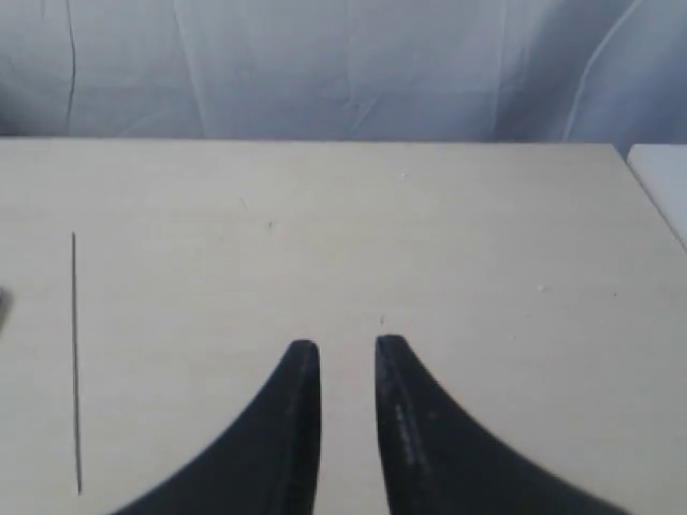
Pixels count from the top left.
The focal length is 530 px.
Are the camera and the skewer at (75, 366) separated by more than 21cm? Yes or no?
Yes
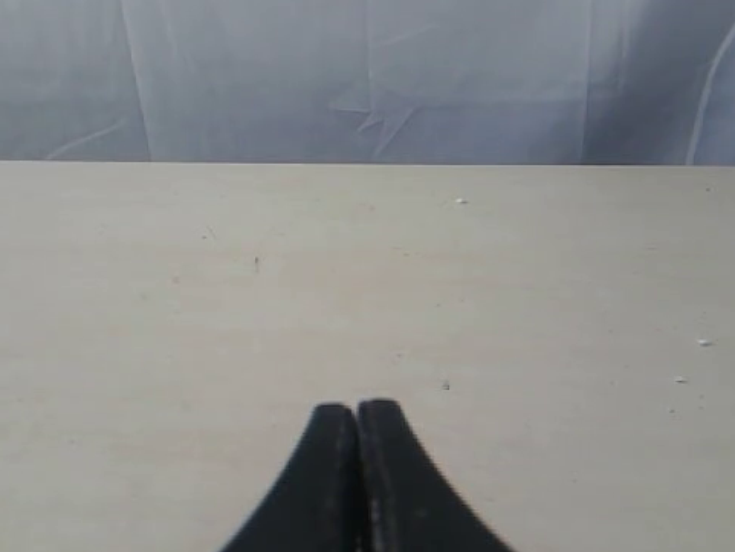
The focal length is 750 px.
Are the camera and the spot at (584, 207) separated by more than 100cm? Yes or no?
No
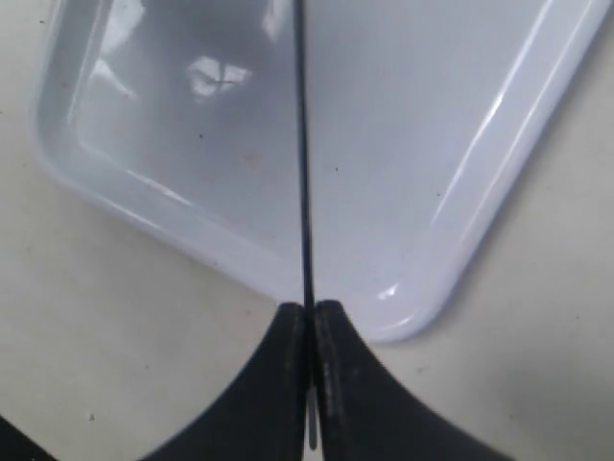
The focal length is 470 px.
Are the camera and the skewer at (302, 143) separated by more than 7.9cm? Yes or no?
Yes
